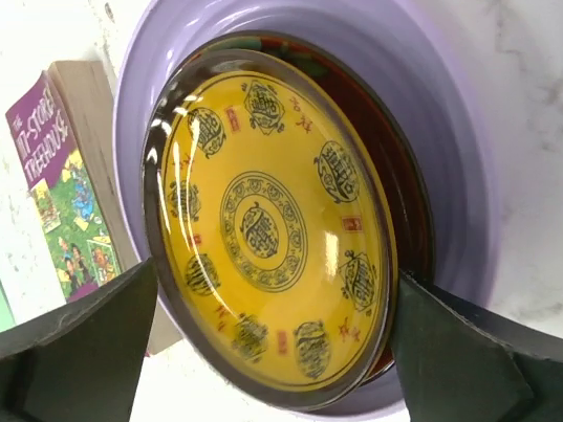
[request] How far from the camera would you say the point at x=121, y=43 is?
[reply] 25 cm or so.
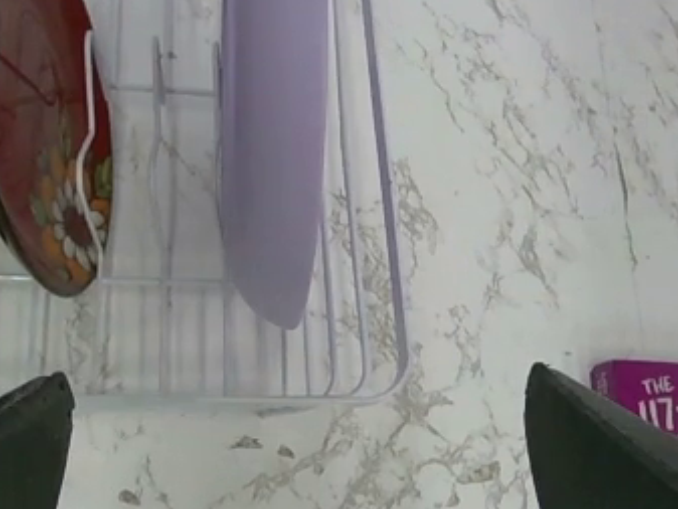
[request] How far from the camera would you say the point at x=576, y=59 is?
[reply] 55 cm or so.
